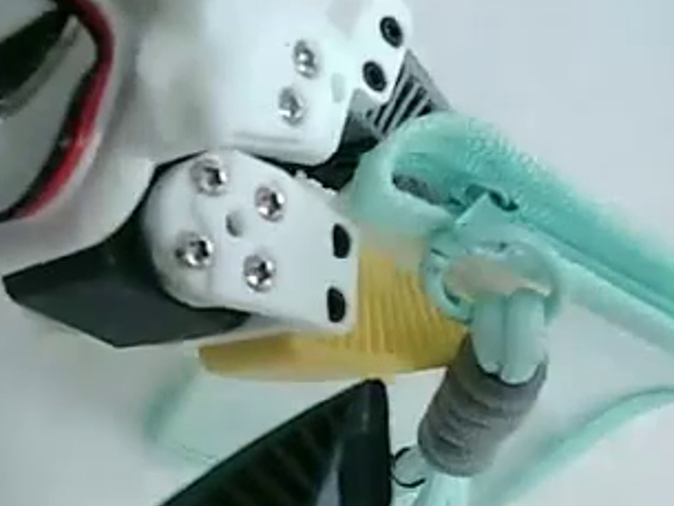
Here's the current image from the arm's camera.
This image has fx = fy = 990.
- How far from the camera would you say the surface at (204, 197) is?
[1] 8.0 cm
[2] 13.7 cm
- 2
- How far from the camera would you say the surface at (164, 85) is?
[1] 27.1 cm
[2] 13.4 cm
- 2
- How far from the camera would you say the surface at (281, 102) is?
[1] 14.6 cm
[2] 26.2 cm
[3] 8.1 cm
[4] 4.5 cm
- 1
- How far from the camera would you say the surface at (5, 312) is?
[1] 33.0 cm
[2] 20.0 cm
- 1
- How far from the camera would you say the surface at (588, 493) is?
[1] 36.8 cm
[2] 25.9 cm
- 1
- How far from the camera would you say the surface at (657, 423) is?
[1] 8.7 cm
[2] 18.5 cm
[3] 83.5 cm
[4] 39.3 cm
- 4
